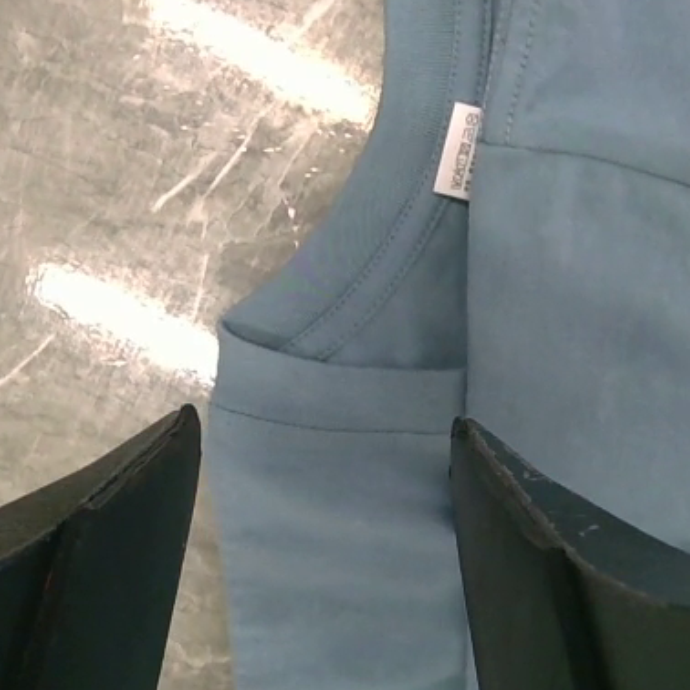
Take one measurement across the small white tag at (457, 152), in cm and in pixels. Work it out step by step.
Real size ≈ 2.5 cm
Edges: (450, 195), (465, 104)
Apparent size = √((465 − 450)² + (195 − 104)²) = 92 px
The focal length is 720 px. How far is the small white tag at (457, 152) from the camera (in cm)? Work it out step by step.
Depth = focal length × real size / apparent size = 720 × 2.5 / 92 = 19.6 cm
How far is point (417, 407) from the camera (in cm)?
21.5
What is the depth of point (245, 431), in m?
0.22
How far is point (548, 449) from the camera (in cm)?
21.7
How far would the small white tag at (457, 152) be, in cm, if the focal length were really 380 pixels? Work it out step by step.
Depth = focal length × real size / apparent size = 380 × 2.5 / 92 = 10.3 cm
